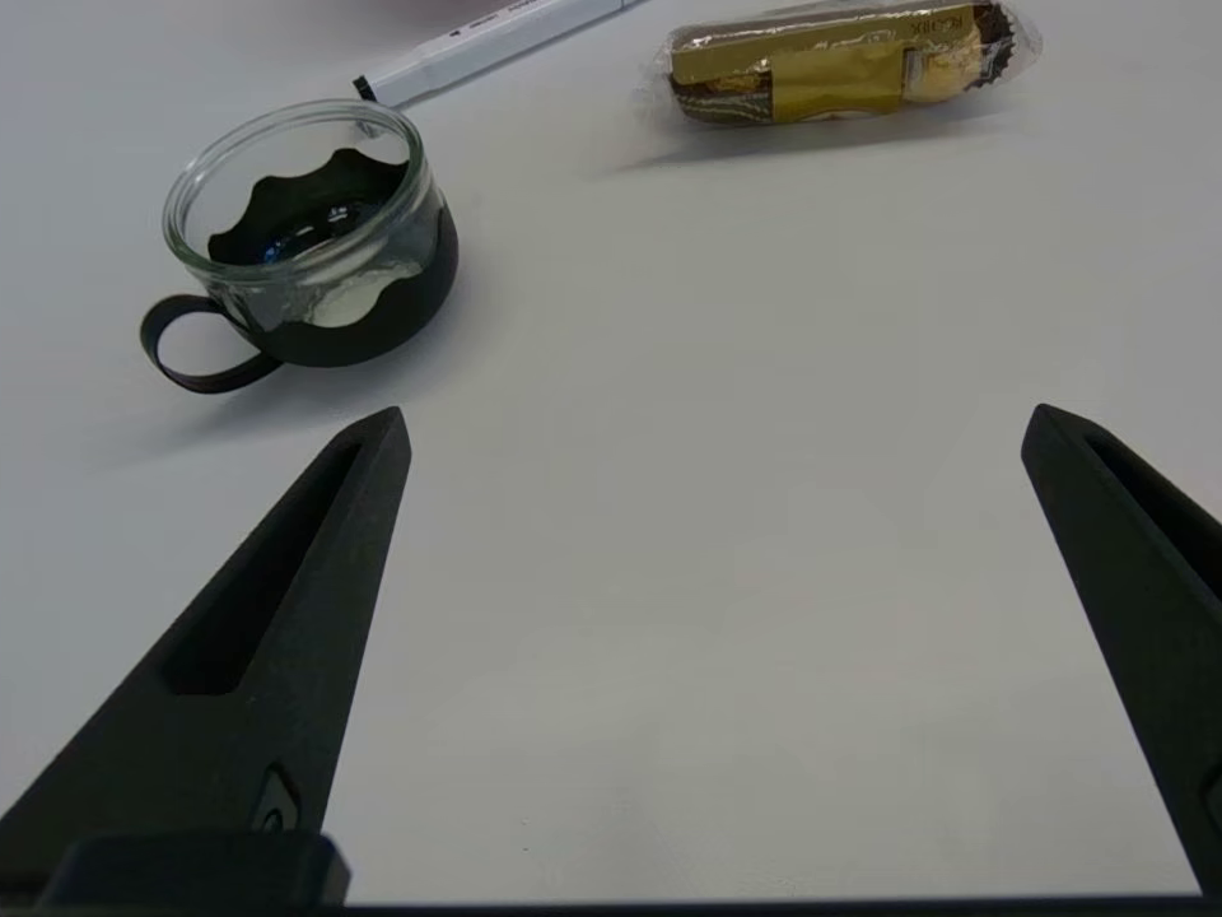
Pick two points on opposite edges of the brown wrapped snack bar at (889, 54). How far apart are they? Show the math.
True span: about 11.6 cm
Edge pixels: (666, 78), (1015, 42)
Span in the image = sqrt((1015 - 666)^2 + (78 - 42)^2) = 351 px
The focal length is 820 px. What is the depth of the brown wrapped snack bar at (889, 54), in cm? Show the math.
Distance = focal length * true span / span in the image = 820 * 11.6 / 351 = 27.1 cm
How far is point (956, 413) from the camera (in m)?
0.224
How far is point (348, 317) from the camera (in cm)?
23.8
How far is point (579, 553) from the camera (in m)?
0.217
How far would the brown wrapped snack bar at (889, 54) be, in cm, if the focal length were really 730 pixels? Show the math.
Distance = focal length * true span / span in the image = 730 * 11.6 / 351 = 24.1 cm
